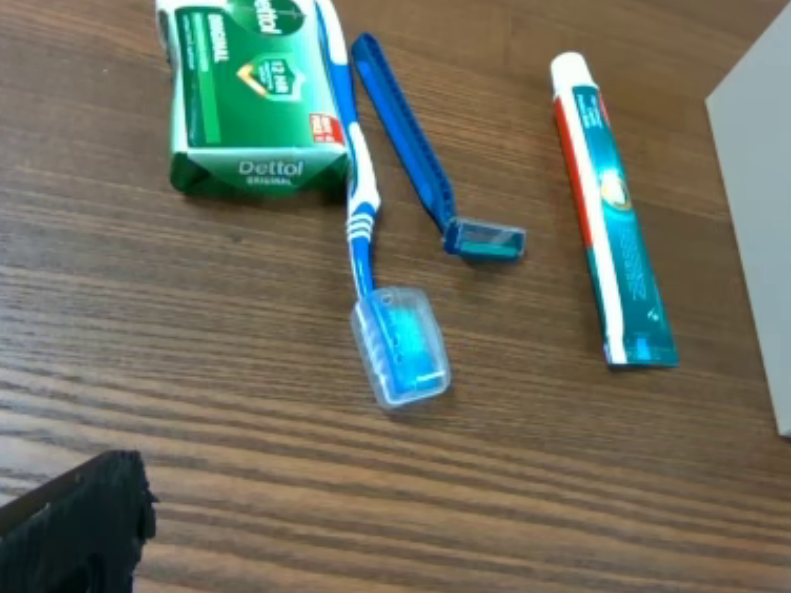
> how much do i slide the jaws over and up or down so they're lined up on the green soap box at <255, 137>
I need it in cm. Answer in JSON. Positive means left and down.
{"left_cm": 7.0, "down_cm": -0.8}
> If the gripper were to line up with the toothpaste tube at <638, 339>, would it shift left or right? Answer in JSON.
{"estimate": "right"}
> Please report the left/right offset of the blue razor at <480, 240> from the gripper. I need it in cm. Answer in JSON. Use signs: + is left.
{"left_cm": -0.1}
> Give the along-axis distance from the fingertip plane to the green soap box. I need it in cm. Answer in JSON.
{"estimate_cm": 13.7}
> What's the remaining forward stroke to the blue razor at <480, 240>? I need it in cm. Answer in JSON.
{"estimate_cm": 15.0}
